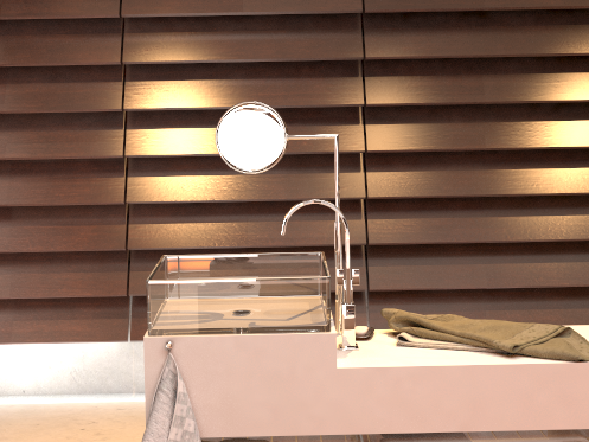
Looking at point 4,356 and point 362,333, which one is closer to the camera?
point 362,333

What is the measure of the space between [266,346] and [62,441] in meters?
1.66

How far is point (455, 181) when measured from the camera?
4.31 meters

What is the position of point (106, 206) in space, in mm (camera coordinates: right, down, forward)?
(-781, -60, 4364)

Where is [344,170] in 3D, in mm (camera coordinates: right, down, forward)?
(205, -211, 4330)

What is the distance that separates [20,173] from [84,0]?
76 cm

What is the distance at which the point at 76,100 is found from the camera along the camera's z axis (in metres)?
4.23

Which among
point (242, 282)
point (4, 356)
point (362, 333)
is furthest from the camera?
point (4, 356)

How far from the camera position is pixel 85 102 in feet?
13.9

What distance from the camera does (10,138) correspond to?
14.0 feet

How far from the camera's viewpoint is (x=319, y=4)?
4193mm

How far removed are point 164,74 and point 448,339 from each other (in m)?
2.17

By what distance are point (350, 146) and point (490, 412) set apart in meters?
2.02

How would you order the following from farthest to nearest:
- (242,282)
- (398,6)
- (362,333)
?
(398,6) > (362,333) > (242,282)

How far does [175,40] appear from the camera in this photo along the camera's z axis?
167 inches

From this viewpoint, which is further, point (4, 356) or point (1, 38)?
point (4, 356)

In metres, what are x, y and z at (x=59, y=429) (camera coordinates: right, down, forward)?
(-0.85, 0.75, 3.88)

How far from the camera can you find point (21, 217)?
434 cm

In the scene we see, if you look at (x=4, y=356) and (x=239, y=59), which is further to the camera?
(x=4, y=356)

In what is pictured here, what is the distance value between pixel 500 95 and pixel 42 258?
78.9 inches

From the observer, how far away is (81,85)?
426 cm

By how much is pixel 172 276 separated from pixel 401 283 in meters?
1.83

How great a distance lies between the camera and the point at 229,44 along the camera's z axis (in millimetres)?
4228
